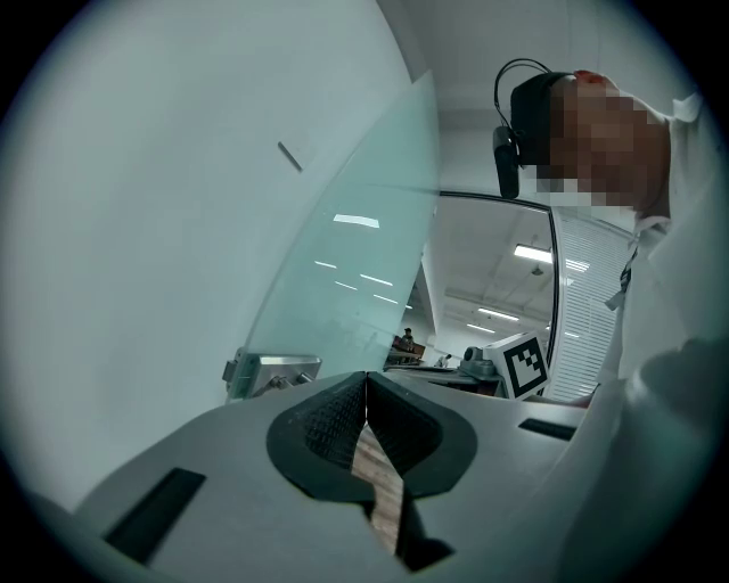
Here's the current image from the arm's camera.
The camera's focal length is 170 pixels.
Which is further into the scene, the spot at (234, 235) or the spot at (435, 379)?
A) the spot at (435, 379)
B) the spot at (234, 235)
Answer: B) the spot at (234, 235)
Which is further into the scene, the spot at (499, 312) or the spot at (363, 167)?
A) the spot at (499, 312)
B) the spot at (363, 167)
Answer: A) the spot at (499, 312)
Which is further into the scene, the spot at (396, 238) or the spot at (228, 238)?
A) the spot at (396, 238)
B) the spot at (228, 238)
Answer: A) the spot at (396, 238)
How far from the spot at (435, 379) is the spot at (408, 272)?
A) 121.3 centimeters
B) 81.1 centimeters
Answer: B) 81.1 centimeters
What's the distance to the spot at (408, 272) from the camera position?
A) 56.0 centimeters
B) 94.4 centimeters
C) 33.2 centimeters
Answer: B) 94.4 centimeters
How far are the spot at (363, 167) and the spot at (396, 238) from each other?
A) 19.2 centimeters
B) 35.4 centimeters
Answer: B) 35.4 centimeters
